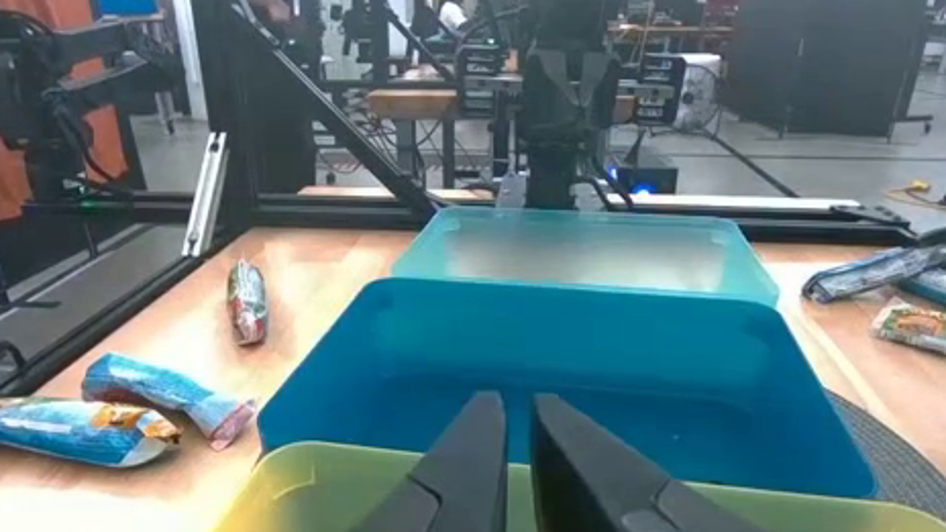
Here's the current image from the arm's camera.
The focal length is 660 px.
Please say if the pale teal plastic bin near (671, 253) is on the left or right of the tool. Right, no doubt.
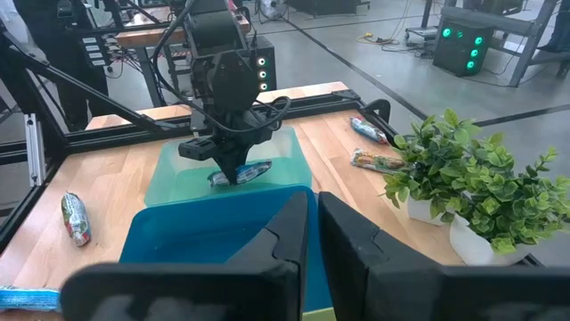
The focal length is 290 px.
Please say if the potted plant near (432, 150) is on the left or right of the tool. Right, no doubt.
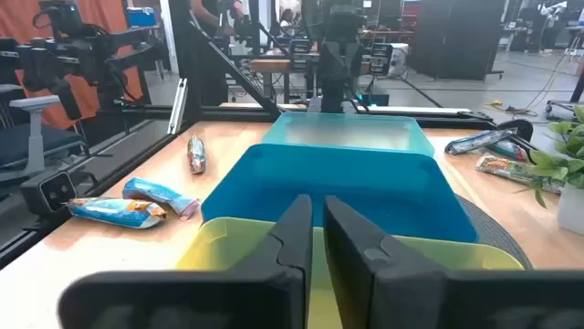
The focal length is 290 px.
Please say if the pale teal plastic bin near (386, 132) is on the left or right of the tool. Right, no doubt.
